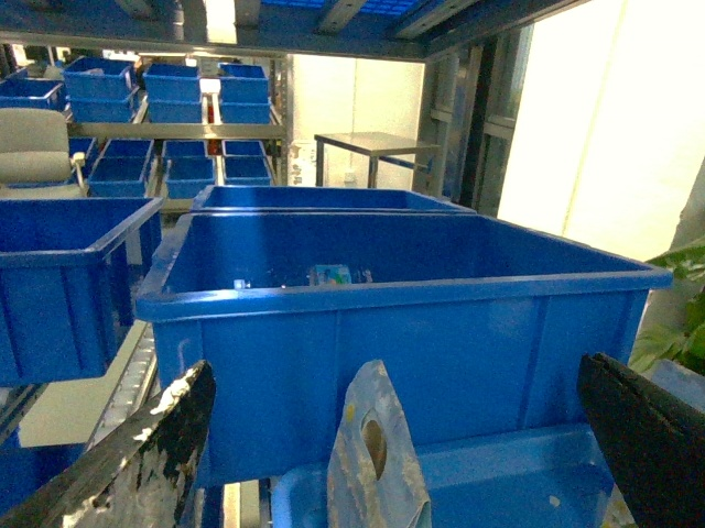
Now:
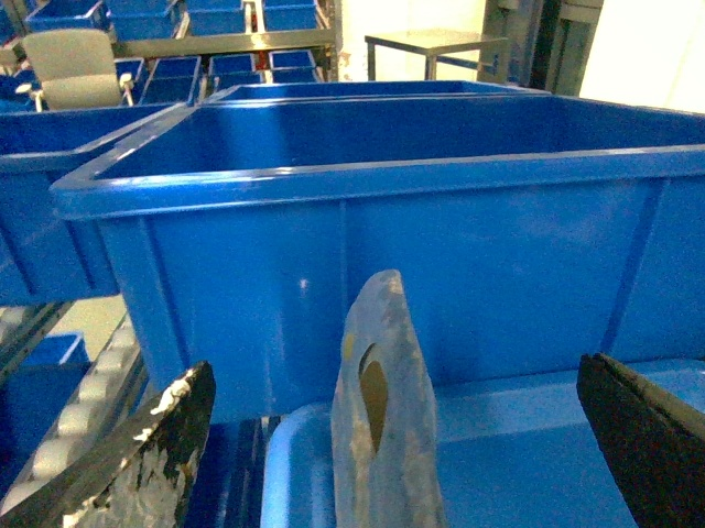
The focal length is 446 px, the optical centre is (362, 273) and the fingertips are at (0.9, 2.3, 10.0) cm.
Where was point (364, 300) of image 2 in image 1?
[360, 380]
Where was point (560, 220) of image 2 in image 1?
[484, 324]
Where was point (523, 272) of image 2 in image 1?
[460, 362]
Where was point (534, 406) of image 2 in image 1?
[473, 462]
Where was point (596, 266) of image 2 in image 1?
[510, 357]
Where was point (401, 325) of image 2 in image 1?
[390, 395]
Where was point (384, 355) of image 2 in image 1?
[380, 415]
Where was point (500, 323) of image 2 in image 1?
[445, 399]
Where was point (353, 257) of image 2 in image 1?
[342, 352]
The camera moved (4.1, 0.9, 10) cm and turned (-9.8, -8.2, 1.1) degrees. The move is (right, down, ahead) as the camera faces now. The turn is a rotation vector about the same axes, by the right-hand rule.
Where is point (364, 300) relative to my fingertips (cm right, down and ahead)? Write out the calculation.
Same point in image 1: (360, 380)
Lens distortion: small
Corrected for the turn = (360, 380) rotated by (9.8, 8.2, -1.1) degrees = (425, 302)
Disparity in x = 425 - 364 = 61 px
Pixels from centre = 425 - 362 = 63 px
Depth = (focal length * move right - pixels from centre * move ahead) / disparity = (446 * 4.1 - 63 * 10) / 61 = (1828.6 - 630) / 61 = 1198.6 / 61 = 19.6 cm
Right of the camera = (x - centre x) * depth / focal length = (364 - 362) * 19.6 / 446 = 0.1 cm
Down from the camera = (y - centre y) * depth / focal length = (300 - 273) * 19.6 / 446 = 1.2 cm
Offset = (right, down, depth) - fingertips = (0.1, 1.2, 19.6) - (0.9, 2.3, 10.0) = (-0.8, -1.1, 9.6) cm
Between the fingers? no
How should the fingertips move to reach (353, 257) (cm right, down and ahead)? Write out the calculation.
Same point in image 1: (342, 352)
Lens distortion: small
Corrected for the turn = (342, 352) rotated by (9.8, 8.2, -1.1) degrees = (407, 275)
Disparity in x = 407 - 353 = 54 px
Pixels from centre = 407 - 362 = 45 px
Depth = (focal length * move right - pixels from centre * move ahead) / disparity = (446 * 4.1 - 45 * 10) / 54 = (1828.6 - 450) / 54 = 1378.6 / 54 = 25.5 cm
Right of the camera = (x - centre x) * depth / focal length = (353 - 362) * 25.5 / 446 = -0.5 cm
Down from the camera = (y - centre y) * depth / focal length = (257 - 273) * 25.5 / 446 = -0.9 cm
Offset = (right, down, depth) - fingertips = (-0.5, -0.9, 25.5) - (0.9, 2.3, 10.0) = (-1.4, -3.2, 15.5) cm
Between the fingers? no
